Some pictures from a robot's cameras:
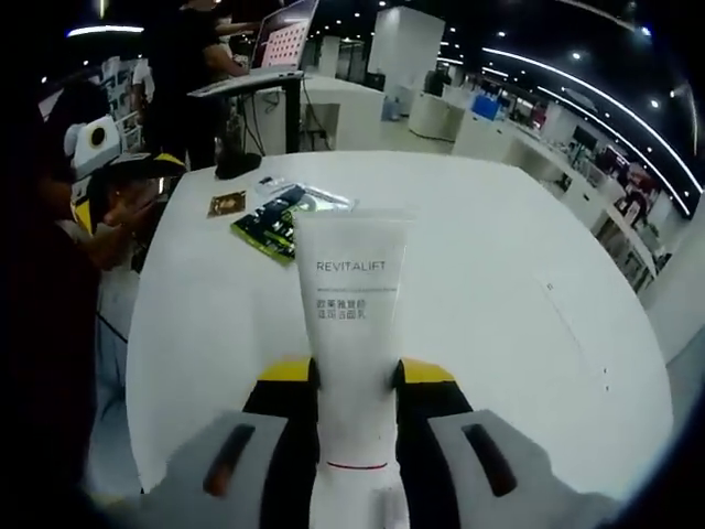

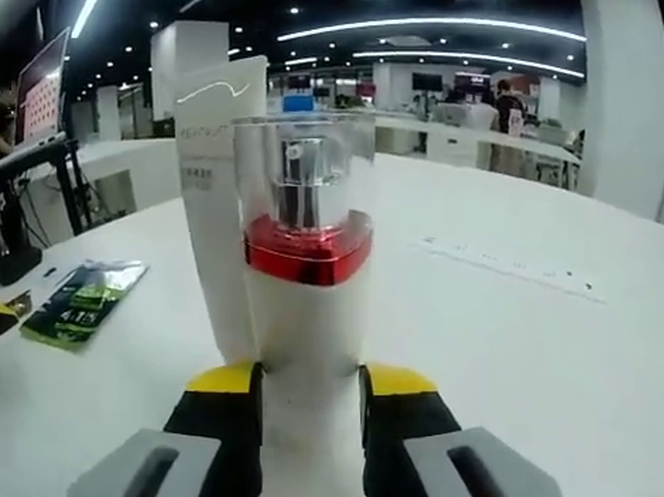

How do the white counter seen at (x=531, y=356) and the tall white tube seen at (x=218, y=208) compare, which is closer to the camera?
the tall white tube

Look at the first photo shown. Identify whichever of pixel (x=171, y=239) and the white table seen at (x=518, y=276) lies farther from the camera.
the white table seen at (x=518, y=276)

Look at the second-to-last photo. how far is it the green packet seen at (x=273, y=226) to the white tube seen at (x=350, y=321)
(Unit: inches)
approximately 9.4 in

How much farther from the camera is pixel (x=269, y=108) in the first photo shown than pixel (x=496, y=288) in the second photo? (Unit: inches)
43.2 in

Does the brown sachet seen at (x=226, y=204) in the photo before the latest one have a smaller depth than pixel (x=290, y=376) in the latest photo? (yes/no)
no

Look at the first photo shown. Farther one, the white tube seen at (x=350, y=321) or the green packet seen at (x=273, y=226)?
the green packet

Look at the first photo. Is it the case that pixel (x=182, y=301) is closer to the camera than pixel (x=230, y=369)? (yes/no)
no

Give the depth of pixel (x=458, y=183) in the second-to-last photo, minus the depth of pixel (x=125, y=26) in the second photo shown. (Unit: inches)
-90.7 in

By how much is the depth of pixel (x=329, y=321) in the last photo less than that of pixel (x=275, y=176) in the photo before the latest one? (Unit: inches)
12.2 in

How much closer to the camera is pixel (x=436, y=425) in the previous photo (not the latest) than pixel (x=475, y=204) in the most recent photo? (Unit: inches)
18.6 in

